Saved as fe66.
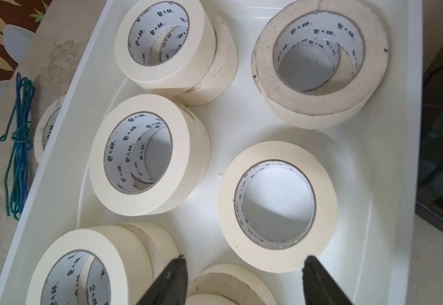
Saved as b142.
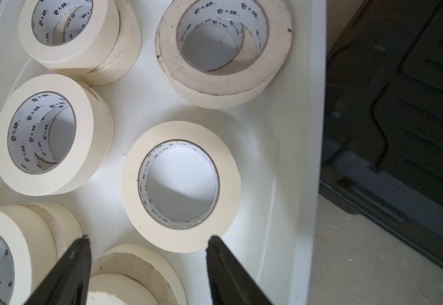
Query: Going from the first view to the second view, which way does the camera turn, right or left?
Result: Right.
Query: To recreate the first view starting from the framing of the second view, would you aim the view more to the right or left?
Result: Left.
